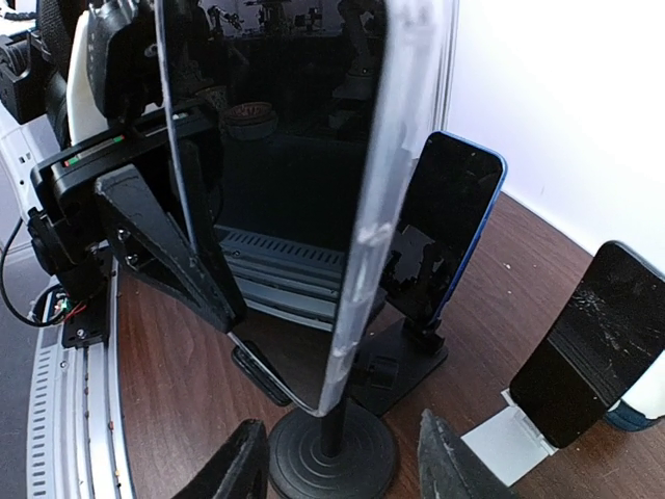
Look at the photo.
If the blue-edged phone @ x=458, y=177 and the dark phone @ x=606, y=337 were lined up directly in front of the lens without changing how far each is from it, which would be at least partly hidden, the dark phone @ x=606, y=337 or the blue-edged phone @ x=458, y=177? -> the blue-edged phone
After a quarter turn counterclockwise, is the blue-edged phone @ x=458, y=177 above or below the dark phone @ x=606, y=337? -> below
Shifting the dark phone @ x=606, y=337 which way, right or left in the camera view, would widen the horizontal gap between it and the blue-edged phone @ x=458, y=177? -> right
